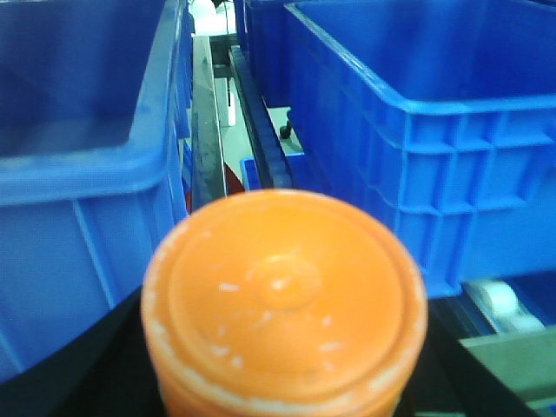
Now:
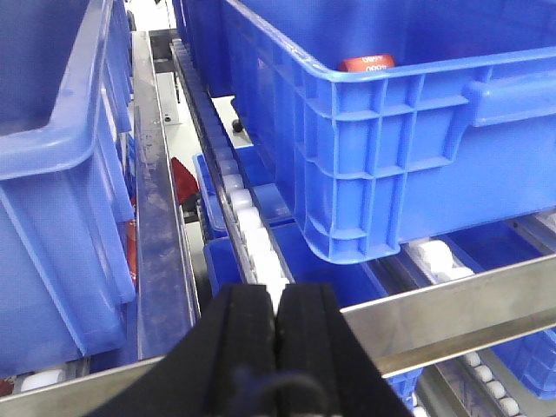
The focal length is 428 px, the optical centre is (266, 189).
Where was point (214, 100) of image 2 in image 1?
[269, 110]
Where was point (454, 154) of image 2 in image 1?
[532, 196]
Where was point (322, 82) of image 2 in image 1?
[395, 111]
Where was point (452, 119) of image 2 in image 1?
[532, 158]
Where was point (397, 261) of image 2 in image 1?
[456, 301]
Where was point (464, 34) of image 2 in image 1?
[540, 61]
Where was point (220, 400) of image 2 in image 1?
on the gripper
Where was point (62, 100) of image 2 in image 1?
[139, 117]
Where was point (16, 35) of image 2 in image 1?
[88, 38]
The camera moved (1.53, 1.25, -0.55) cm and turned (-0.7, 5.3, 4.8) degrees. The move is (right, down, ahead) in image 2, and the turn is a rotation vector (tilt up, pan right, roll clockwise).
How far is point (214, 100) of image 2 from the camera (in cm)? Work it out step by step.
Same point in image 1: (269, 110)
Lens distortion: small
With the camera's turn undone = (269, 110) rotated by (0.7, -5.3, -4.8) degrees = (222, 106)
Shift in x = 222 − 214 = 8 px, too small to triangulate
Depth by eye ≈ 69.4 cm
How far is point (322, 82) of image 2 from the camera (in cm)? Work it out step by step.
Same point in image 1: (395, 111)
Lens distortion: small
With the camera's turn undone = (395, 111) rotated by (0.7, -5.3, -4.8) degrees = (346, 99)
Shift in x = 346 − 322 = 24 px
Pixels from centre = 346 − 266 = 80 px
Depth = (focal length × move right − pixels from centre × move ahead) ÷ shift = (428 × 1.53 − 80 × (-0.55)) ÷ 24 = (654.84 − (-44)) ÷ 24 = 698.84 ÷ 24 = 29.1 cm
